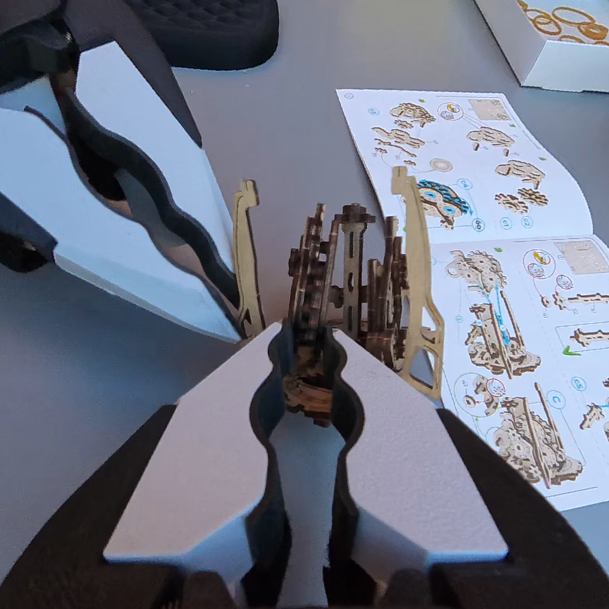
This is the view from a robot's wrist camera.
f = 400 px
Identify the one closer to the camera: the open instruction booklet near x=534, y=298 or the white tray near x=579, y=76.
the open instruction booklet
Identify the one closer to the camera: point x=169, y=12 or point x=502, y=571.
point x=502, y=571
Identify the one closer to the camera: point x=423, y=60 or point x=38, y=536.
point x=38, y=536
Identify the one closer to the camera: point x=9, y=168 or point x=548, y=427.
point x=9, y=168
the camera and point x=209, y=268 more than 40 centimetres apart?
no
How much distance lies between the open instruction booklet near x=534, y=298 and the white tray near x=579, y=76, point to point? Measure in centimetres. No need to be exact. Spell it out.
twenty-four centimetres
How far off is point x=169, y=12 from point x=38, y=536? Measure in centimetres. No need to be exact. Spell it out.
thirty-five centimetres
